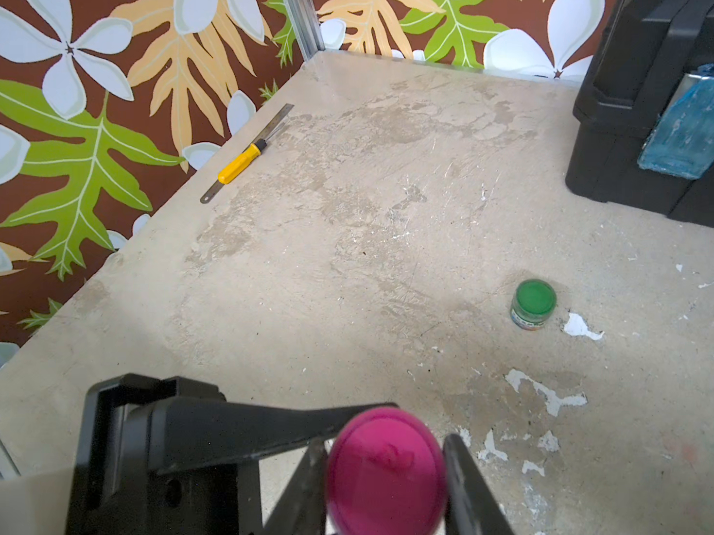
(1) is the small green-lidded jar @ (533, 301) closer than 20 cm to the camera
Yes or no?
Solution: No.
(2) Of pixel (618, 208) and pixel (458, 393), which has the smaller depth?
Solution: Pixel (458, 393).
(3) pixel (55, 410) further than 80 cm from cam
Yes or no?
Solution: No.
